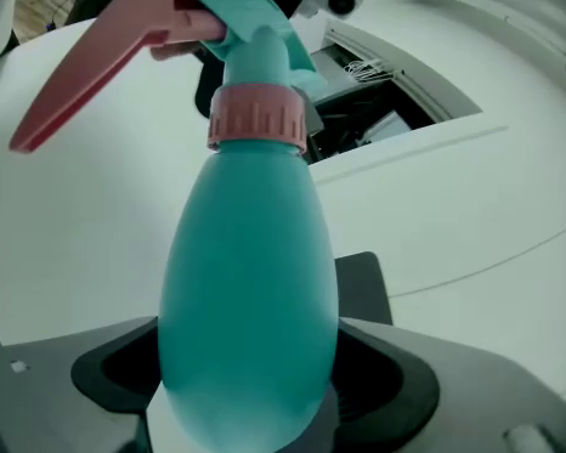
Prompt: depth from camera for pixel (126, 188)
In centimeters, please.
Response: about 16.6 cm

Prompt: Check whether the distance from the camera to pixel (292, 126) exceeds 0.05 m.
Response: yes

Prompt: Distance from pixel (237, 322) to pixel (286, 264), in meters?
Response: about 0.029 m

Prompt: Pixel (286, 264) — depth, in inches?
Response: about 2.7 in

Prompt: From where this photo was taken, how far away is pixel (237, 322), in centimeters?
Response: about 6.3 cm

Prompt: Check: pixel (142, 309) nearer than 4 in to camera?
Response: no

